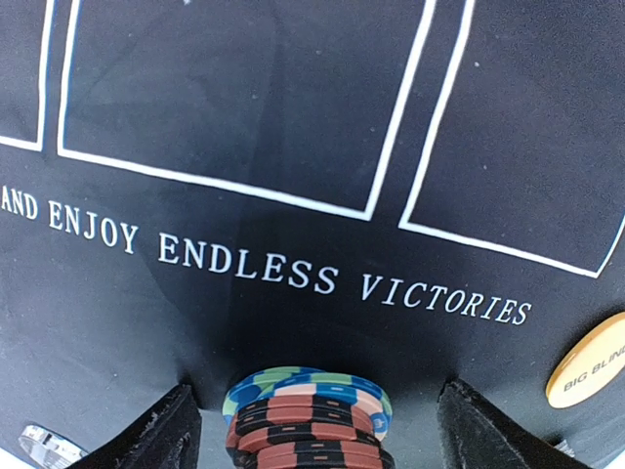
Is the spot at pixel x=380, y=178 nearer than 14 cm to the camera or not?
yes
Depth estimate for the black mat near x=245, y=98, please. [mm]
Roughly 56 mm.
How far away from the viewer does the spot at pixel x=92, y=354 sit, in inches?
About 3 in.
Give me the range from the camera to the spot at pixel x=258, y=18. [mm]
Maybe 50 mm.
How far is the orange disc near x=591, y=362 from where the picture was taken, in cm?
9 cm from the camera.
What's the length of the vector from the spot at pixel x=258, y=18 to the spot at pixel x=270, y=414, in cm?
About 8 cm.
